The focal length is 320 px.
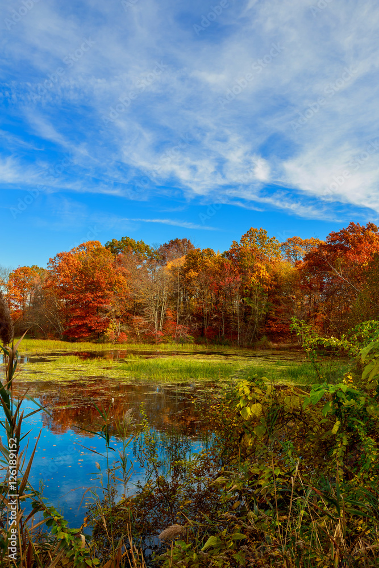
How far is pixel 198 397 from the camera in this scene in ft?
23.1

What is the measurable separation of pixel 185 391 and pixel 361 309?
14.4 feet

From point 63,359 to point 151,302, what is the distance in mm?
10767

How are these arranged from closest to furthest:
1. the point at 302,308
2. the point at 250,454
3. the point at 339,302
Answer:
the point at 250,454, the point at 339,302, the point at 302,308

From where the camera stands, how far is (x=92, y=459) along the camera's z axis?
4422 millimetres

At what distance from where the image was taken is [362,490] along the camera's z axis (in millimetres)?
1425

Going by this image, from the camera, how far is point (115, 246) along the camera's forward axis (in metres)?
40.8

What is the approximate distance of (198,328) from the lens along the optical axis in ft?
83.9

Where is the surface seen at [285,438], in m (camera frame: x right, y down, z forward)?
(0.96, 1.55, 3.20)

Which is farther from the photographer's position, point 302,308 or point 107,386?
point 302,308

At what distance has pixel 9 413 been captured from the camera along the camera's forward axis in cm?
103

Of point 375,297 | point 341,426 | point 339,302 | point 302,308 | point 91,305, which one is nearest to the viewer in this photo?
point 341,426

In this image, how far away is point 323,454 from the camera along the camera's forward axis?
2.69 meters

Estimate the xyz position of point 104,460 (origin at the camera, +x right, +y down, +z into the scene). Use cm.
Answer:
(-116, 242, 437)

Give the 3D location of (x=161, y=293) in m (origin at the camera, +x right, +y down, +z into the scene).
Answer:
(-2.14, 0.76, 24.50)

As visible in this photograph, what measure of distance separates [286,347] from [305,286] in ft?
14.6

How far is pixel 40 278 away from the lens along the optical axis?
110 feet

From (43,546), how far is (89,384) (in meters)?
7.82

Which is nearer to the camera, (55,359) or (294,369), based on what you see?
(294,369)

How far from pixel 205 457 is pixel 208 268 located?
21.8 m

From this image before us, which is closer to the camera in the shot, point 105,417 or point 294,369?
point 105,417

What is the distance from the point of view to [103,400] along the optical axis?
703cm

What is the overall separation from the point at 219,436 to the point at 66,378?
304 inches
